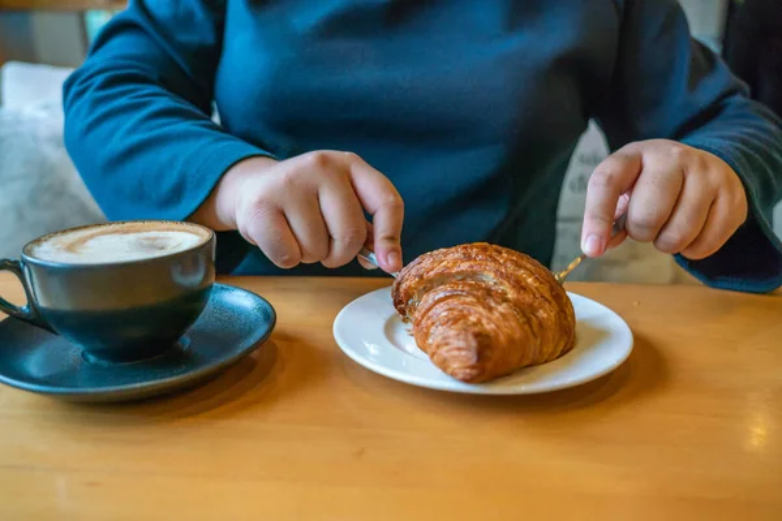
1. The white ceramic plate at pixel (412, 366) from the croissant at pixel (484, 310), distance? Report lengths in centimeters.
4.8 cm
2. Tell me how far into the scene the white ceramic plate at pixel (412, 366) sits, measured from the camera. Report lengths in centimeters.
50.8 cm, roughly.
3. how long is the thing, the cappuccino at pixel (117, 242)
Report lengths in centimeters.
9.9 cm or so.
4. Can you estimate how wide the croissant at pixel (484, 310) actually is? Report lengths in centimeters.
Best guess: 10.1 cm.
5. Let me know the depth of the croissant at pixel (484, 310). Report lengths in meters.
I'd say 0.504 m.
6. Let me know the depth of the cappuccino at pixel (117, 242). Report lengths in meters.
It's roughly 0.527 m from the lens.
